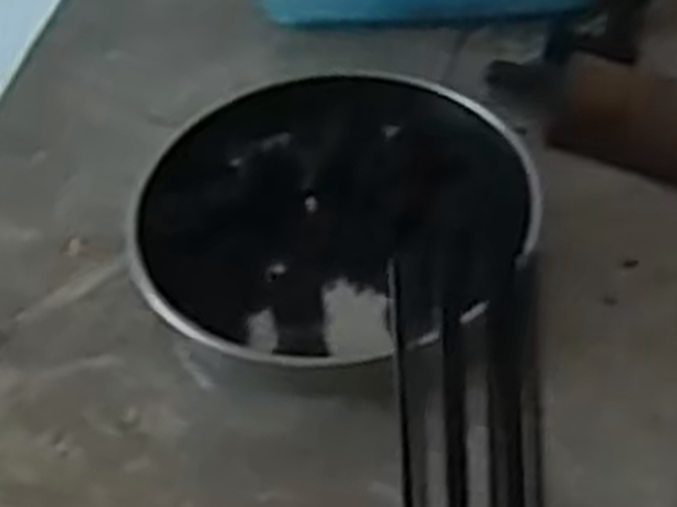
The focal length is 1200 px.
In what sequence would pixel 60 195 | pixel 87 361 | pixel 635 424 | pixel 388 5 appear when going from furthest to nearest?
pixel 388 5 > pixel 60 195 > pixel 87 361 > pixel 635 424

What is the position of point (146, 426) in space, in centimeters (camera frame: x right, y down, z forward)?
(-6.3, 5.7, 39.8)

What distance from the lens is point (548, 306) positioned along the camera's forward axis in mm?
414

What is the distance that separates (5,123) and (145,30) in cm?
7.7

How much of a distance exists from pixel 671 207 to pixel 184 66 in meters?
0.215

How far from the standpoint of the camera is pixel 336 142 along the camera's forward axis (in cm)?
45.0

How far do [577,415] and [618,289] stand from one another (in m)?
0.058

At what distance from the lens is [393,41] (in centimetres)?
51.7

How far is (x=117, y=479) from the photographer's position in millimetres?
386

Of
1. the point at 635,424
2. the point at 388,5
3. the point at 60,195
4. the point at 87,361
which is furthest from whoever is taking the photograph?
the point at 388,5

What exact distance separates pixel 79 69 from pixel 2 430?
0.601 feet

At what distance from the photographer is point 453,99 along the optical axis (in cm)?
45.5

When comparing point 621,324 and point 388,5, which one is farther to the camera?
point 388,5

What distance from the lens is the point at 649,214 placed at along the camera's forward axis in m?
0.447

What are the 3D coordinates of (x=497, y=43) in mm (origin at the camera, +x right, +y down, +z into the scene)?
(68, -90, 510)

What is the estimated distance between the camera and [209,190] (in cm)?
44.0

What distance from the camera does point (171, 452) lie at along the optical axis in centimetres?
38.6

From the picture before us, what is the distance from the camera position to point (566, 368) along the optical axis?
15.61 inches

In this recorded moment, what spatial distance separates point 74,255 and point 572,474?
20.1 cm

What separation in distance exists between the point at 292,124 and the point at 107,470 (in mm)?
150

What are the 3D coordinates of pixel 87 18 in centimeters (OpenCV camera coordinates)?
(-11.3, -10.6, 54.7)

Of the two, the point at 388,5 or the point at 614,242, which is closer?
the point at 614,242

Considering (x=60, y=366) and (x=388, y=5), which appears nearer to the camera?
(x=60, y=366)
